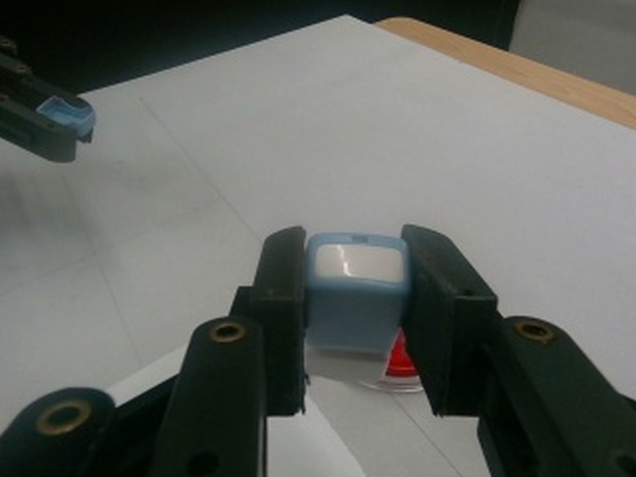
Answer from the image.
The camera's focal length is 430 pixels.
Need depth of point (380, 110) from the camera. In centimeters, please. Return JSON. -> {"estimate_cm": 38.6}
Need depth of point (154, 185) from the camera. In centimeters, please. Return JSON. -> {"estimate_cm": 32.6}
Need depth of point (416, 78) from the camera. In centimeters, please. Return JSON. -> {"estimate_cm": 42.5}
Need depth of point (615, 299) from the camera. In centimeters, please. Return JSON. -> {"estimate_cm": 23.0}
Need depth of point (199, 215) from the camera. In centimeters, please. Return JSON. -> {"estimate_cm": 29.8}
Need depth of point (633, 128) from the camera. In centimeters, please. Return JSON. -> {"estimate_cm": 37.8}
